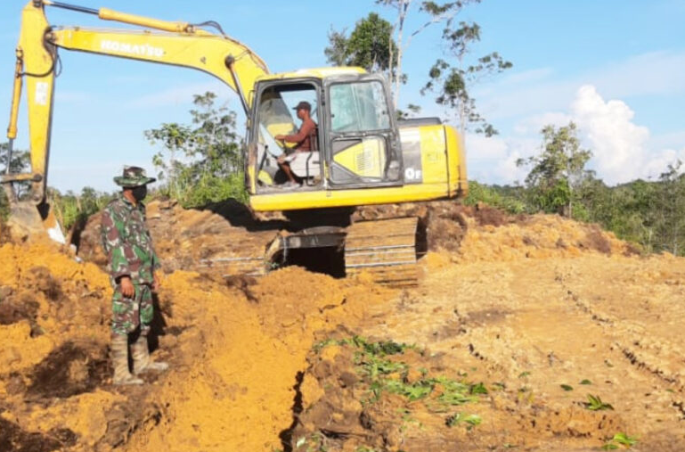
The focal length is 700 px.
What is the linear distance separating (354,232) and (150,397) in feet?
15.7

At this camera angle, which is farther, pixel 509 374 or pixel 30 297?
pixel 30 297

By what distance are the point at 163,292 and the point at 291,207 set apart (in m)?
2.16

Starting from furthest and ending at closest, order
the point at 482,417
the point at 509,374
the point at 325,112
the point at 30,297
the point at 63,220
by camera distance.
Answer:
the point at 63,220 → the point at 325,112 → the point at 30,297 → the point at 509,374 → the point at 482,417

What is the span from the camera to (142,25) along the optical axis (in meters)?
10.3

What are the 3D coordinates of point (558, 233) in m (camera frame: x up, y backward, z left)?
(-0.16, -15.86, -4.94)

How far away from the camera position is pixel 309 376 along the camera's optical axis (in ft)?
19.6

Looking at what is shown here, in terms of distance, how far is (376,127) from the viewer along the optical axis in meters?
9.58

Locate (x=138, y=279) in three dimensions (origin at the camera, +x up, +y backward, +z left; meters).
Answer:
(-0.47, -6.17, 1.79)

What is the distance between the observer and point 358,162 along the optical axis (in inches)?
376

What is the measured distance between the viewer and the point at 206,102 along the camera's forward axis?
23.3m

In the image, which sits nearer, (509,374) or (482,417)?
(482,417)

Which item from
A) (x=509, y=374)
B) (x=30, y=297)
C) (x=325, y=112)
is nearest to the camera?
(x=509, y=374)

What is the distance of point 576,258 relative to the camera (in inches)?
538

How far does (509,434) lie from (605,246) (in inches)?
506

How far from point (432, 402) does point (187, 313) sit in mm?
3924

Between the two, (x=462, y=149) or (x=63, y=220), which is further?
(x=63, y=220)

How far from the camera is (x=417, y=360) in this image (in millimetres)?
6317

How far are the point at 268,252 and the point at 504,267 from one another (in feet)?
15.7

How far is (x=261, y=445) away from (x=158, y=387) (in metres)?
1.21

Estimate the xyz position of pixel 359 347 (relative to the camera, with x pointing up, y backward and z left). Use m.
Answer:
(-1.21, -7.00, -0.17)

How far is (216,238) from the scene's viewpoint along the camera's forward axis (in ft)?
33.9

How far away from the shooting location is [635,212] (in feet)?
101
